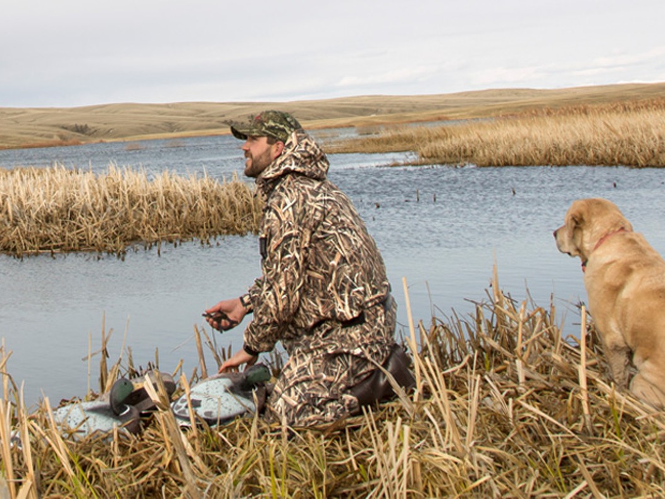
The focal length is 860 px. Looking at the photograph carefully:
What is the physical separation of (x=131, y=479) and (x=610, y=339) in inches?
86.0

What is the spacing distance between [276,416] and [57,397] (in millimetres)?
2974

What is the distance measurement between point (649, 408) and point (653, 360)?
0.20m

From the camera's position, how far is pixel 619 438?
3.51 metres

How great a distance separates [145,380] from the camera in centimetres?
356

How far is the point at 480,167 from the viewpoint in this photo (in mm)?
26317

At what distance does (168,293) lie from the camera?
10.0m

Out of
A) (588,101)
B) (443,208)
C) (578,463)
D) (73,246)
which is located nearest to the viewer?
(578,463)

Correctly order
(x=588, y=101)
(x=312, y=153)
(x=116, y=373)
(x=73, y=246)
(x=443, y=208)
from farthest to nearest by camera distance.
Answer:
(x=588, y=101)
(x=443, y=208)
(x=73, y=246)
(x=116, y=373)
(x=312, y=153)

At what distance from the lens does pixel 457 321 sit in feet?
17.9

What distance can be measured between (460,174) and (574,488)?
71.5ft

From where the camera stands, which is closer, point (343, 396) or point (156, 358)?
point (343, 396)

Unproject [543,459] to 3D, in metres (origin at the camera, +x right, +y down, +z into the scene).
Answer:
(0.84, 0.84, 3.48)

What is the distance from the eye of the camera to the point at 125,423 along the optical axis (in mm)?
4022

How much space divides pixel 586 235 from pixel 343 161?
104 ft

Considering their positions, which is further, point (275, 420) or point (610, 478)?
point (275, 420)

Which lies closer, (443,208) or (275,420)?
(275,420)

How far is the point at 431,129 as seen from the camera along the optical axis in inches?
1558

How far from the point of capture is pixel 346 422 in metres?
3.80

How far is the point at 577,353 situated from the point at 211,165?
3359cm

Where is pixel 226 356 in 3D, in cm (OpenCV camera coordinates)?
(-78, 79, 632)

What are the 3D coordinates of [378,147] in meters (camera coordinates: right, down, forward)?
(2.10, -4.73, 40.14)

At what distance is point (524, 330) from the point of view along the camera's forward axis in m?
5.27
